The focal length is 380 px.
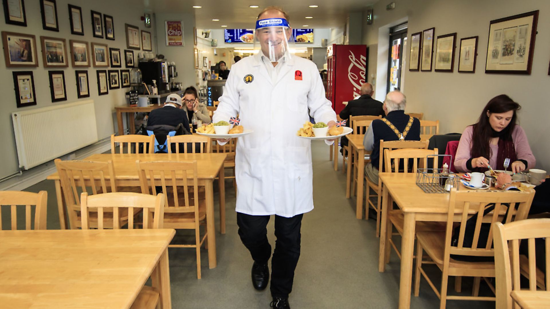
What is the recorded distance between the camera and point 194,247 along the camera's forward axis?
9.50 ft

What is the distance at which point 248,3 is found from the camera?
8086 millimetres

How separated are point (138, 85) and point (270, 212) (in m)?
7.12

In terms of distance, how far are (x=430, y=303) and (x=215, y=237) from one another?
5.83ft

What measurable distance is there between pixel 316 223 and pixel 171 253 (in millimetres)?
1437

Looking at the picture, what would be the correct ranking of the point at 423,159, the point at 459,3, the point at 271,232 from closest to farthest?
the point at 423,159, the point at 271,232, the point at 459,3

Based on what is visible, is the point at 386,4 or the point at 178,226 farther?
the point at 386,4

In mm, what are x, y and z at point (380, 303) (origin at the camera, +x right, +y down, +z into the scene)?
(694, 976, 2514)

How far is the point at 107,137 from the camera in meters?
7.45

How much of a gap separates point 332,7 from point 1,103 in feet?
22.5

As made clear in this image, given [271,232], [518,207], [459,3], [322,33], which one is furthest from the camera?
[322,33]

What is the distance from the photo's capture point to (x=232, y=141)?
187 inches

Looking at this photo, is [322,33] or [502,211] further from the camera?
[322,33]

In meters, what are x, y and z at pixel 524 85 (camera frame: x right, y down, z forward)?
(2.19, -0.60, 3.36)

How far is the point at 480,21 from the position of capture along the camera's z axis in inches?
164

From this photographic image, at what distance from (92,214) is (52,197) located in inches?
87.2

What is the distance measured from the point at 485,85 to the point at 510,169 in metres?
1.50

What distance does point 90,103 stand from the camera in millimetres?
6586

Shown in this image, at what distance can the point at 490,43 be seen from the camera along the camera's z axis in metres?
3.93

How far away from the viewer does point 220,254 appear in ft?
10.4

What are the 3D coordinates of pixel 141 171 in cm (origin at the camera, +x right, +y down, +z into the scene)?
(-91, 12, 263)

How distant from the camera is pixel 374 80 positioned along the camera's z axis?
8.77 metres

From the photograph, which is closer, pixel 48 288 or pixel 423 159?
pixel 48 288
